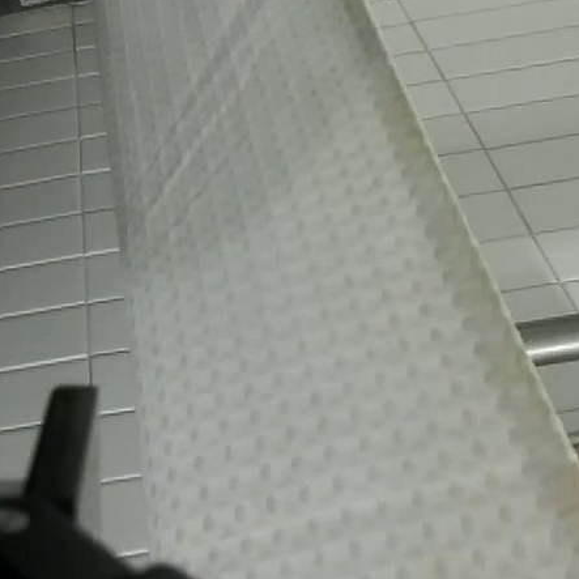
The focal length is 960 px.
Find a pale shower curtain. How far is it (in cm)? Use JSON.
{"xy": [344, 373], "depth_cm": 27.2}
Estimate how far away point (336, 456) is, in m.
0.256
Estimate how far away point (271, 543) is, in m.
0.248
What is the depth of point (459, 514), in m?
0.235
